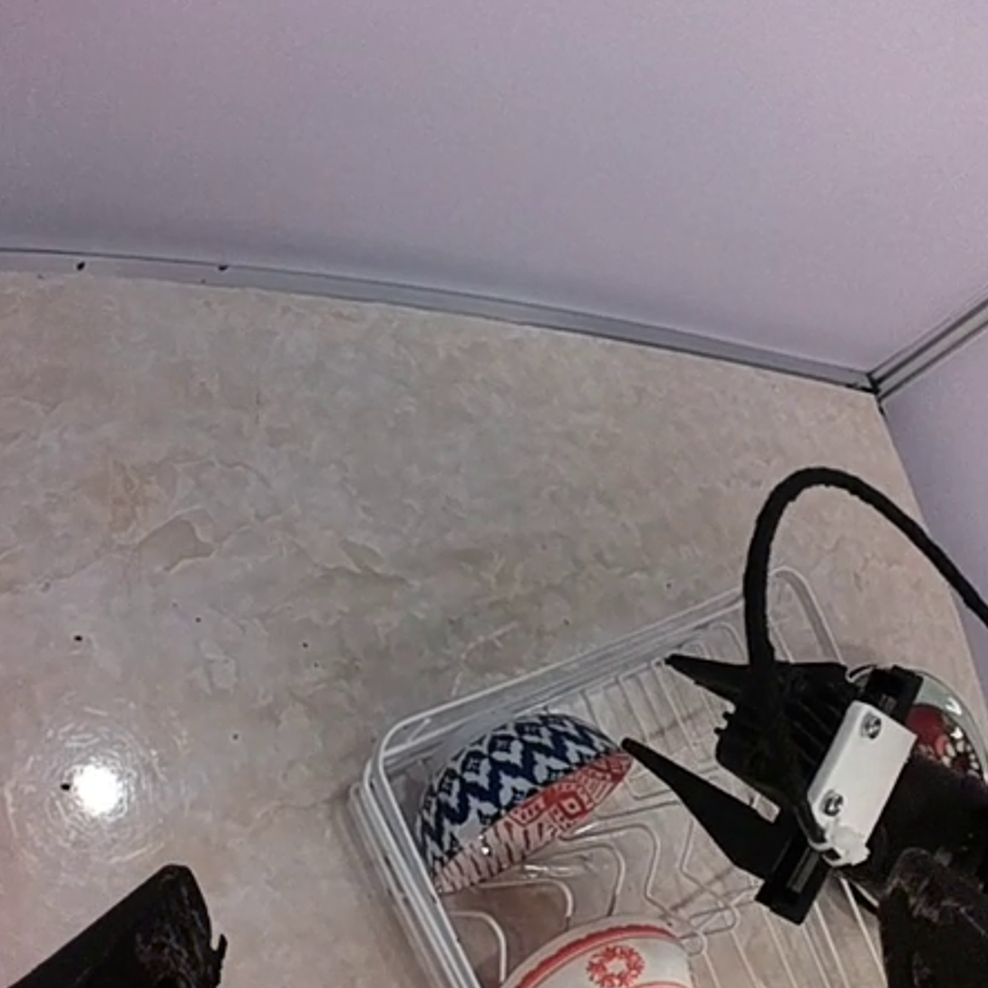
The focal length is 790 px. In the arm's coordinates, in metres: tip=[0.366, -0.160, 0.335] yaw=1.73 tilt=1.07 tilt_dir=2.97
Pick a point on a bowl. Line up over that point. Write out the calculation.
Bowl: pixel (607, 986)
Spot straight below the gripper: (218, 912)
Gap right in the picture: about 0.154 m
Gap up in the picture: about -0.030 m
Picture right, in the arm's axes = (cos(yaw), sin(yaw)) = (cos(1.73), sin(1.73)) = (-0.159, 0.987)
Picture up, in the arm's axes = (-sin(yaw), cos(yaw)) = (-0.987, -0.159)
Move = gap right * picture right + gap up * picture up = 0.154 * (-0.159, 0.987) + (-0.030) * (-0.987, -0.159) = (0.005, 0.157) m
Goal = tip + move = (0.366, -0.160) + (0.005, 0.157) = (0.371, -0.003) m
Length of the move = sqrt(0.005^2 + 0.157^2) = 0.157 m
Already lined up (within 0.02 m)? 0.157 >= 0.02, so no
